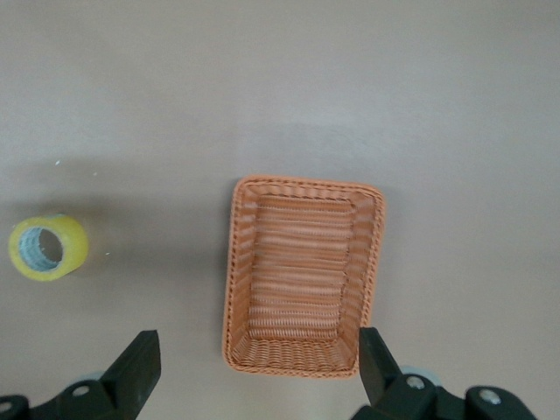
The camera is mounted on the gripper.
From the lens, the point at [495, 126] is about 57.5 cm away.
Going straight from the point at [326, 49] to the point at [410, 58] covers 14.1 cm.
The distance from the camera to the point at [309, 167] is 58.5 cm.
